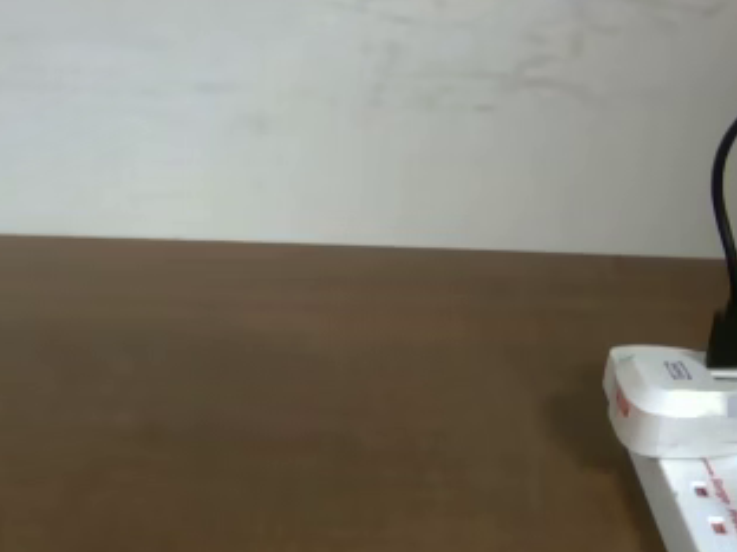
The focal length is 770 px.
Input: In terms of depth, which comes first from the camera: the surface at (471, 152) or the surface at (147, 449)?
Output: The surface at (471, 152) and the surface at (147, 449) differ in depth, and the closer of them is the surface at (147, 449).
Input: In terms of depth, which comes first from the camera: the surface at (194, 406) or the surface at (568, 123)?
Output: The surface at (194, 406) and the surface at (568, 123) differ in depth, and the closer of them is the surface at (194, 406).
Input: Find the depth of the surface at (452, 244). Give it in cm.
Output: From the viewpoint of this photo, the surface at (452, 244) is 63.0 cm away.
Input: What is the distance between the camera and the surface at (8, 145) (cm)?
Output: The camera sees the surface at (8, 145) at a depth of 60.0 cm.
